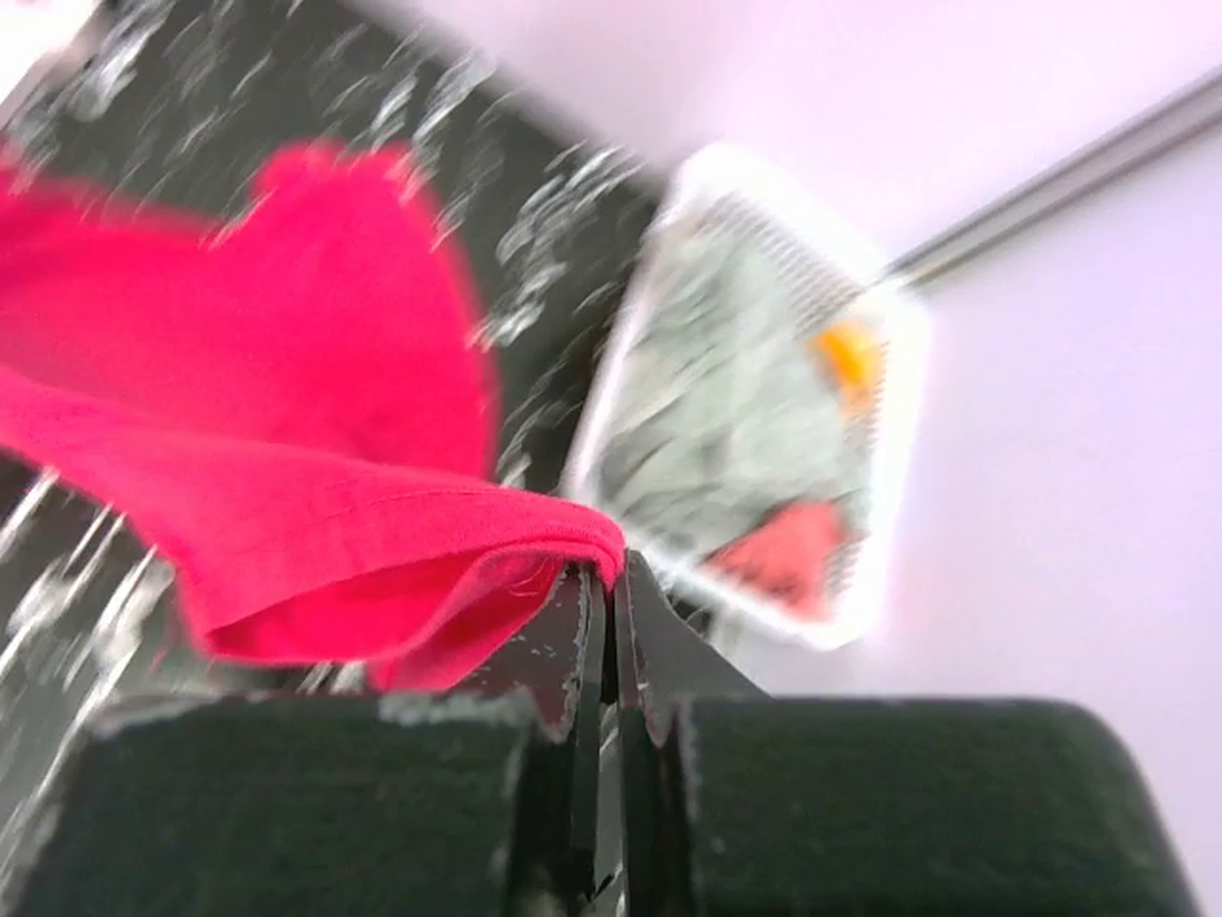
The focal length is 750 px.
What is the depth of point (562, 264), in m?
0.635
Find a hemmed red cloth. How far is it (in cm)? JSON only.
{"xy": [264, 383], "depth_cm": 48.3}
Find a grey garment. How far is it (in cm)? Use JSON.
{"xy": [728, 428], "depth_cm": 55.2}
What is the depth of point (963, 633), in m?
0.488
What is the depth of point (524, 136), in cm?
64.7
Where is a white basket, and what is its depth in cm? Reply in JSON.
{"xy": [837, 262], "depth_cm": 66.8}
